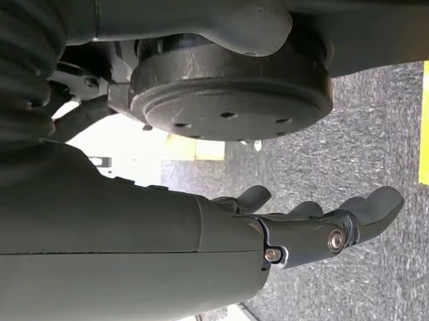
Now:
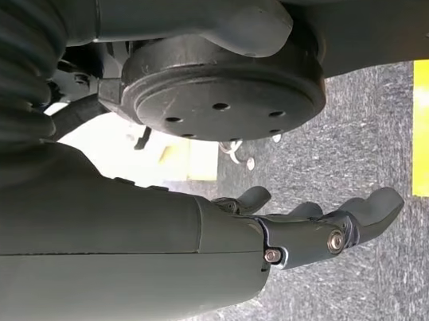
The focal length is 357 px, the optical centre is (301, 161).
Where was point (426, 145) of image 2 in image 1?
out of view
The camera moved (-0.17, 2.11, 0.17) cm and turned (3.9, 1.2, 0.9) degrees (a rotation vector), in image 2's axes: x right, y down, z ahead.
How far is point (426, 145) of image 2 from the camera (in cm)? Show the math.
Same point in image 1: out of view, so can't triangulate
Depth by eye: about 72.4 cm
